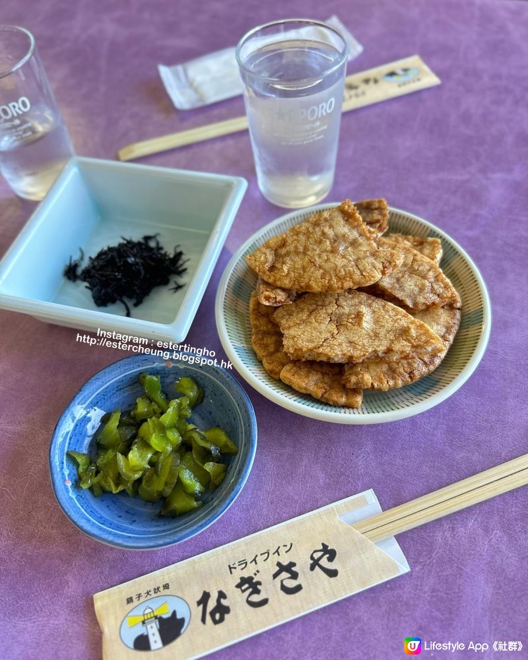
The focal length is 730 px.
Seen from the camera, the clear drinking glass at (293, 106) lies further off than the blue ceramic bowl at (125, 508) by about 5 cm.
From the look of it, the fried fish fillet at (352, 329) is 34 cm from the camera.
As the crow flies, the fried fish fillet at (352, 329) to the spot at pixel (136, 212) is 17 cm.
Between the white paper packet and the round plate at (371, 400), the one more in the foreground is the round plate.
The camera sees the wooden chopstick at (241, 121) at a depth of 50 cm.
The estimated depth of the spot at pixel (138, 414) from the camera is 35 cm.
The distance from the white paper packet at (223, 73) to the clear drinking glass at (293, 106) is 16 cm.
The depth at the spot at pixel (456, 545) is 32 cm.
